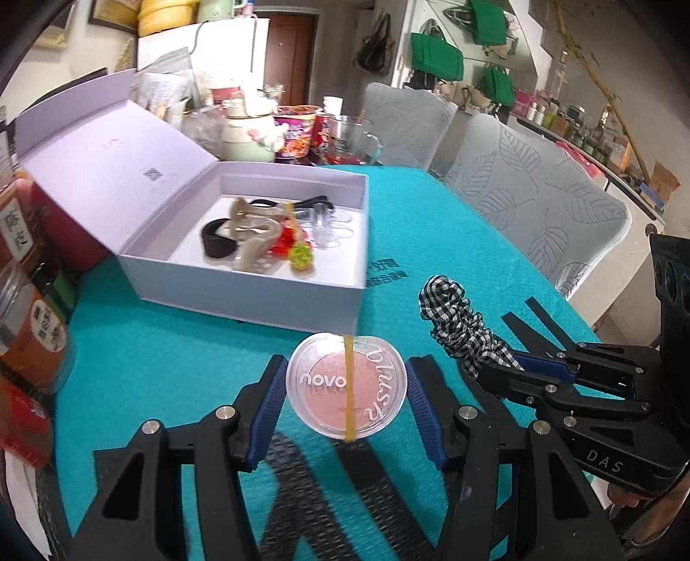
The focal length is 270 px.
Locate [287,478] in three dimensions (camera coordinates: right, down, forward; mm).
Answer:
(-36, 121, 138)

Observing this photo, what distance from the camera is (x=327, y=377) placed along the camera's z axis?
111mm

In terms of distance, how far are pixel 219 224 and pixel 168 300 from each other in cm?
10.5

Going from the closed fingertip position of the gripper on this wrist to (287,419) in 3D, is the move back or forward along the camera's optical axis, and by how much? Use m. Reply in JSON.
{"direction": "forward", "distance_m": 0.037}

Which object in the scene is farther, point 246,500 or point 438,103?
point 438,103

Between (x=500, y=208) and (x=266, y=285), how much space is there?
1.739ft

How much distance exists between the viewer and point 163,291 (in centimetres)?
20.2

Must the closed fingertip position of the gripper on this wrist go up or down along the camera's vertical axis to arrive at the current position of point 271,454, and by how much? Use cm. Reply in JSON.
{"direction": "down", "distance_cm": 7.4}

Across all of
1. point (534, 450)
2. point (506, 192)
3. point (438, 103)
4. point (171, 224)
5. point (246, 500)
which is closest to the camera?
point (534, 450)

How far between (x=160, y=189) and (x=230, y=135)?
19.2 centimetres

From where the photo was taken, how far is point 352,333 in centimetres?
21.9

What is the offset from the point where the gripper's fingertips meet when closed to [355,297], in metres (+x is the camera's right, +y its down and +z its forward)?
(0.009, -0.030, 0.058)

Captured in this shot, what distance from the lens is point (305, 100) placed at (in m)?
3.175

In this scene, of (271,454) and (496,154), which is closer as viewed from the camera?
(271,454)

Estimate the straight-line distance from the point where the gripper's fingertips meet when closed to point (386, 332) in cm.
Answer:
10.7

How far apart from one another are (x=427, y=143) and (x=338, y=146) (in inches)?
15.56

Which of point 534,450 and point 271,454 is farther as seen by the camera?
point 271,454

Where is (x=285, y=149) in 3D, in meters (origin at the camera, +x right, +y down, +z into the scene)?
(-0.125, -0.305, 0.499)

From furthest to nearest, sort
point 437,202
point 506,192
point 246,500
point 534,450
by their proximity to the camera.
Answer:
point 506,192 → point 437,202 → point 246,500 → point 534,450

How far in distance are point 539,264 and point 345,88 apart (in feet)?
9.924

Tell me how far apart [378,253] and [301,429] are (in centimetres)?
21.4

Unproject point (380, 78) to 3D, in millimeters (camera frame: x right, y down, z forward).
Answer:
(302, -1737, 1624)

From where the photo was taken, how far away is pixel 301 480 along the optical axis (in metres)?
0.138

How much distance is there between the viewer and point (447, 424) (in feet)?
0.236

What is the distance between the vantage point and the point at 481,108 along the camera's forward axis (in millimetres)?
1730

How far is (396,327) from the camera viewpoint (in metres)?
0.236

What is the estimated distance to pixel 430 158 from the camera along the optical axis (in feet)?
2.323
